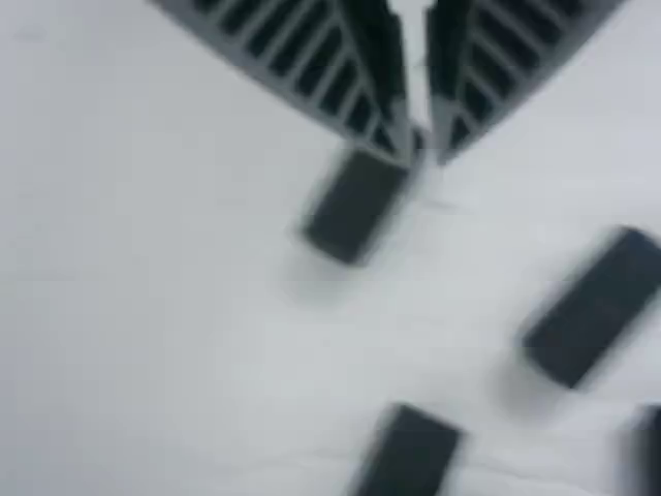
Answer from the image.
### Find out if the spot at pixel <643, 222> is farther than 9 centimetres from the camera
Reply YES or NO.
YES.

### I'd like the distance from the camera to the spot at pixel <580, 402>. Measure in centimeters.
Roughly 23.1 centimetres.

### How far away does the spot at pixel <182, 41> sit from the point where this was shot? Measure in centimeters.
Roughly 21.4 centimetres.

